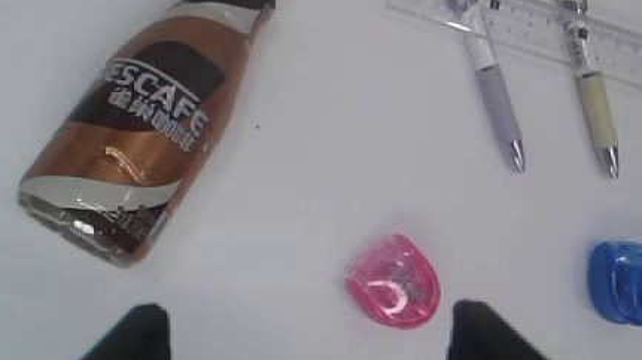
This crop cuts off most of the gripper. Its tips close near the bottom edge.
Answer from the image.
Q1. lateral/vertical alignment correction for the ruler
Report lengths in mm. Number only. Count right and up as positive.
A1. [+114, +5]

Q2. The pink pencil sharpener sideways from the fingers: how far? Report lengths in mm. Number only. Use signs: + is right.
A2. +41

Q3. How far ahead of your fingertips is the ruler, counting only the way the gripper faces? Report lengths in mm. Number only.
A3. 282

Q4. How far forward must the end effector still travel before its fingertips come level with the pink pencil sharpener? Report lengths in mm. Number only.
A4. 196

